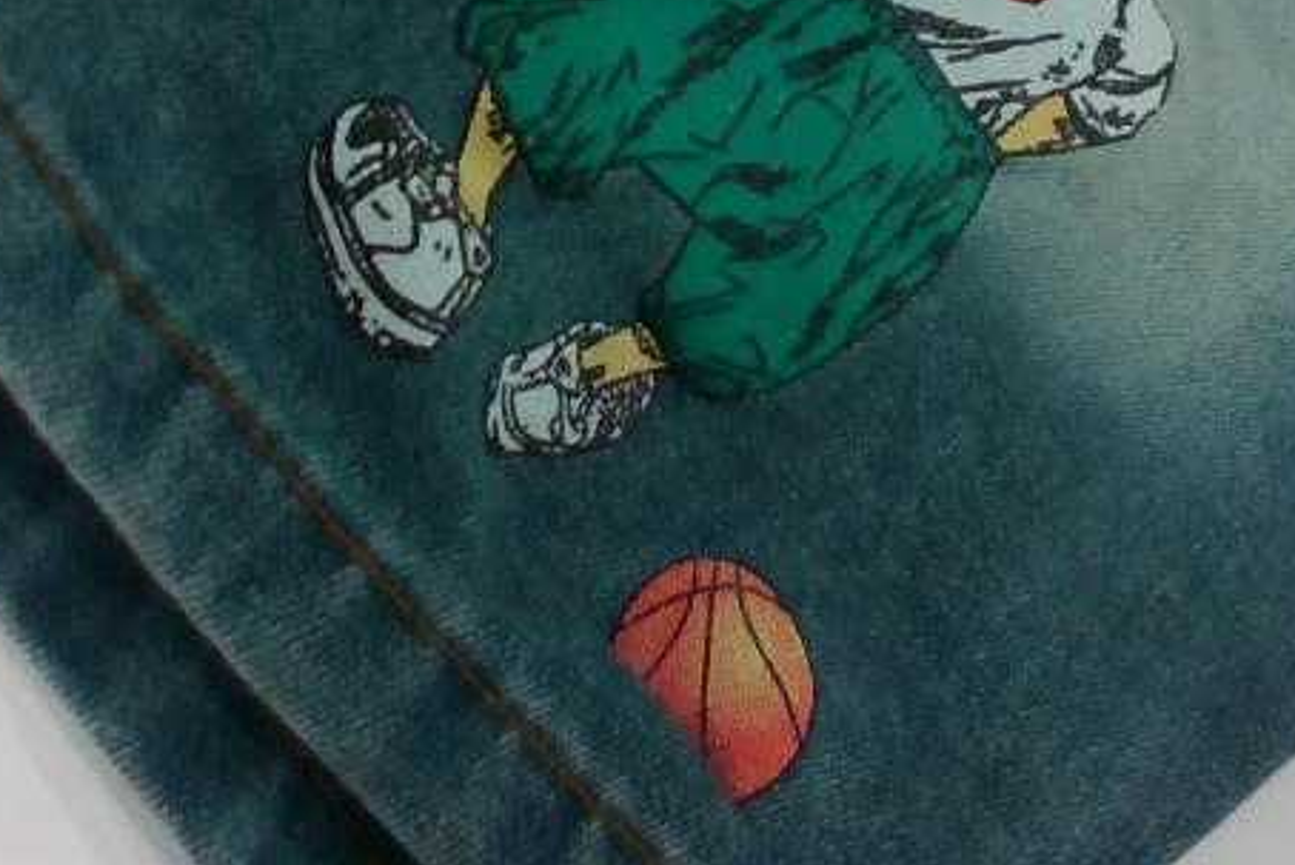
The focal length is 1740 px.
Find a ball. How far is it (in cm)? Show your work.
Pixel: (711, 675)
Endpoints: (658, 578), (801, 753)
Apparent span = √((801 − 658)² + (753 − 578)²) = 226 px
Actual span ≈ 2.7 cm
Distance = focal length × actual span ÷ apparent span = 1740 × 2.7 ÷ 226 = 20.8 cm
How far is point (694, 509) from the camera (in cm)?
20.3
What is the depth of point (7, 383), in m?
0.167
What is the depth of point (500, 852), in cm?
18.2
